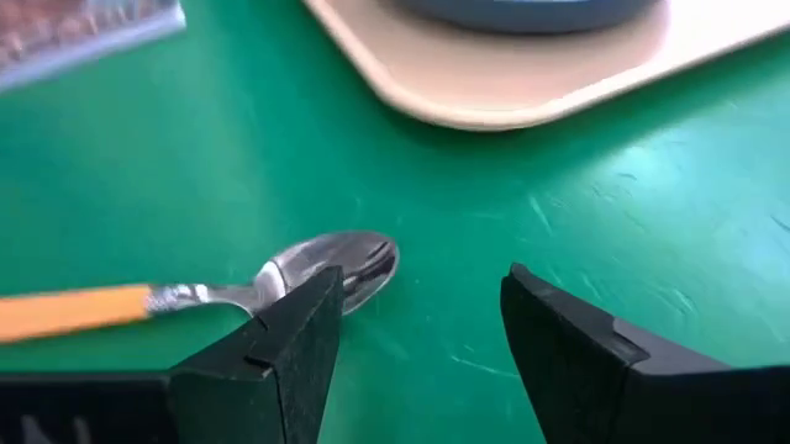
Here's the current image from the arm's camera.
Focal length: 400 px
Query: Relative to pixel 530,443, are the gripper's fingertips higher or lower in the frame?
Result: higher
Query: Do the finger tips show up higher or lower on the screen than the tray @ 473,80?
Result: lower
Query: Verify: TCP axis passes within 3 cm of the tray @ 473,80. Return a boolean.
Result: false
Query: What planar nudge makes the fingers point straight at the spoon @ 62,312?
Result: left 14.4 cm / down 3.7 cm
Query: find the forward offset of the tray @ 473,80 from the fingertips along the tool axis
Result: ~15.6 cm
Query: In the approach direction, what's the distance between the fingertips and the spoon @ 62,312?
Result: ~4.2 cm
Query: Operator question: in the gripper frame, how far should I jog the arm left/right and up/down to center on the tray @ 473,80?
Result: right 3.7 cm / up 4.9 cm
